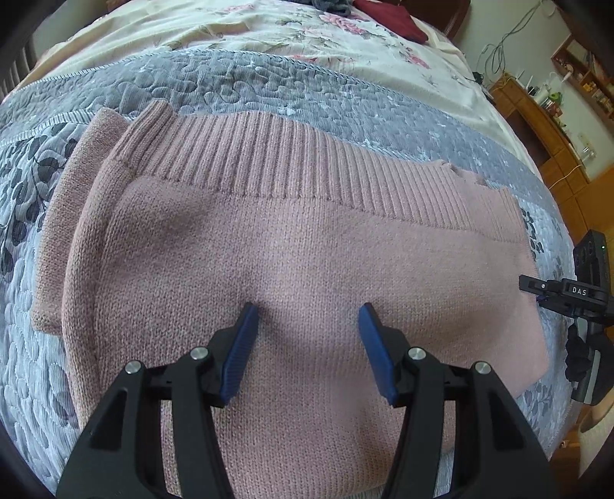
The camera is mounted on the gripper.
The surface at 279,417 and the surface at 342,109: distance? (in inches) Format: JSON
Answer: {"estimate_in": 12.6}
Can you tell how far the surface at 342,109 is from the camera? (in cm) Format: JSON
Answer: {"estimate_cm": 26.3}
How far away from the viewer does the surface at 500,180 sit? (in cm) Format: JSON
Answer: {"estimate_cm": 29.7}
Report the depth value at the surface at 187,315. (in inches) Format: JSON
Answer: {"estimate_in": 4.0}
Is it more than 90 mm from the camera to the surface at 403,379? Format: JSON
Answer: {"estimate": false}
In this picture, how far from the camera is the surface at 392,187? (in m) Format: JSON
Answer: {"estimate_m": 0.176}
